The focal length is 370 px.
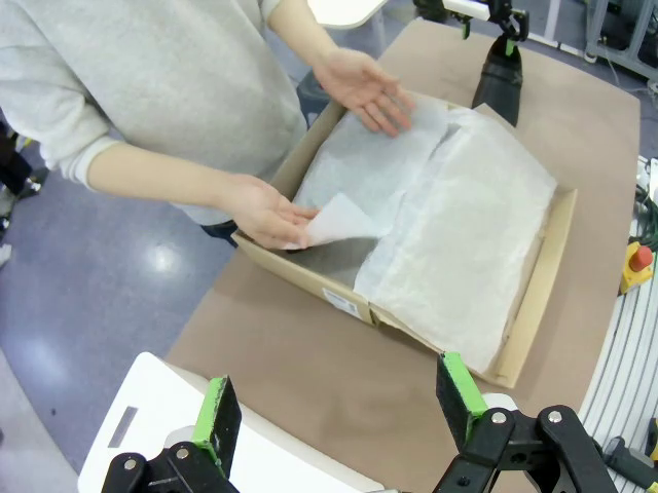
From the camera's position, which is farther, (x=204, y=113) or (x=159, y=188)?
(x=204, y=113)

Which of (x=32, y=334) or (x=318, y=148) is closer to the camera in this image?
(x=318, y=148)

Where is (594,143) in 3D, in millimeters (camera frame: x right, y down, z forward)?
(511, -211, 573)

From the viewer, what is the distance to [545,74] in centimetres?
66.0

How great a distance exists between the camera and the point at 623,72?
167.3 centimetres

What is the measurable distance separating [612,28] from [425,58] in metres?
1.96

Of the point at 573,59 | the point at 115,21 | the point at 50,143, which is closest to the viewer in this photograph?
the point at 115,21

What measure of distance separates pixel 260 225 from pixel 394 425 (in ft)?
1.05

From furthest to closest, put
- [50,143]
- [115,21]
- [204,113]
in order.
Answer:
[204,113]
[50,143]
[115,21]

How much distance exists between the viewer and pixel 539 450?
83 millimetres

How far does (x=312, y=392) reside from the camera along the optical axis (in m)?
0.51

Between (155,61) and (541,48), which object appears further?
(541,48)

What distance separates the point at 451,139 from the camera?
1.603 ft

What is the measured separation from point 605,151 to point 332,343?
619mm

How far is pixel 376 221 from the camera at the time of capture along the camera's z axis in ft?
1.57

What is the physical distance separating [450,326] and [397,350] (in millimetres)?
97

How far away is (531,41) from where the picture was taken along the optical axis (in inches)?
74.46

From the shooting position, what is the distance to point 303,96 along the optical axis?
143.4cm

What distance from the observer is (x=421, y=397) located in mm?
473

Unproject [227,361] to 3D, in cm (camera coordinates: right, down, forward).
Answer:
(-15.9, 16.8, 54.9)

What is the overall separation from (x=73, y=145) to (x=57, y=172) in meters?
2.77

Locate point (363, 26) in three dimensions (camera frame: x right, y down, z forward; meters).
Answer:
(0.218, -1.480, 2.128)

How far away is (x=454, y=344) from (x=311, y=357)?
207 mm
